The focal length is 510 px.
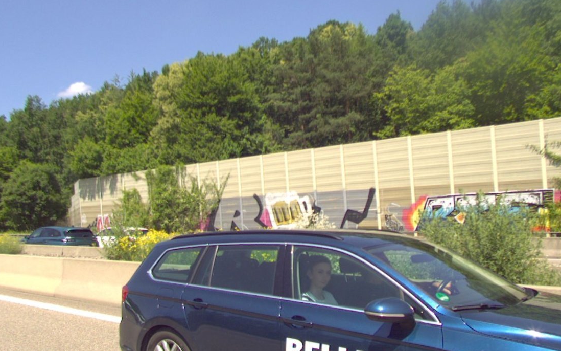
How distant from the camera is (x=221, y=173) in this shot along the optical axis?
35463 millimetres

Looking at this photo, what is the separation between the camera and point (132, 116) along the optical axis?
46.0 metres

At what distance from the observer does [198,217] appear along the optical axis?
3686 cm

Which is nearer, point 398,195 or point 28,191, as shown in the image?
point 398,195

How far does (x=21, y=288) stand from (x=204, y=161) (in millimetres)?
25934

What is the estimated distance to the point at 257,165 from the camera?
110ft

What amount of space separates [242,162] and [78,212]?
76.7 feet

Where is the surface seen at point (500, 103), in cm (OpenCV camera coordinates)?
(1421, -443, 3468)

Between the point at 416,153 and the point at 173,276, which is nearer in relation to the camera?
the point at 173,276

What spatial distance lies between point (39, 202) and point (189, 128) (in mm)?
27871

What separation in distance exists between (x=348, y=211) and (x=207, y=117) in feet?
50.2

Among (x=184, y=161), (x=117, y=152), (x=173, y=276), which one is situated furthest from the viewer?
(x=117, y=152)

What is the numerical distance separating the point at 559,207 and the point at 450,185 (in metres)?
4.74

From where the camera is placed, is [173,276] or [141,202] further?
[141,202]

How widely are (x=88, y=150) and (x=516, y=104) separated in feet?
116

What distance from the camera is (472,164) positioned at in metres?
25.3

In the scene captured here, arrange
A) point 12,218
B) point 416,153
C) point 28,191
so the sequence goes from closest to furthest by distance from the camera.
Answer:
point 416,153 < point 28,191 < point 12,218

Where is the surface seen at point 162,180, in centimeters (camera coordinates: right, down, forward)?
(-932, 35, 3957)

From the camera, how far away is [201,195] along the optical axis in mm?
36664

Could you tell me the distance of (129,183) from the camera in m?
42.6

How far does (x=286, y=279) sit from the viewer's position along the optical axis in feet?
15.4

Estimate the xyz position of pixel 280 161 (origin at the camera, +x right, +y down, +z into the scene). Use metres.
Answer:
(-0.03, -0.81, 32.28)

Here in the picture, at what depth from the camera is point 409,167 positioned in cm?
2715
